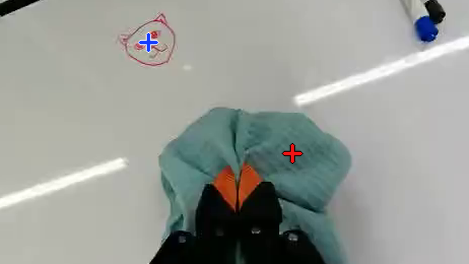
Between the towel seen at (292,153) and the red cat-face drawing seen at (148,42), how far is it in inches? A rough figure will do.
The distance from the red cat-face drawing seen at (148,42) to the towel seen at (292,153) is 11 inches.
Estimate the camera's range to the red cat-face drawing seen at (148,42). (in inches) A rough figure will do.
In camera coordinates, the red cat-face drawing seen at (148,42) has a depth of 14 inches.
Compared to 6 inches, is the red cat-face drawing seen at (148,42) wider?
No
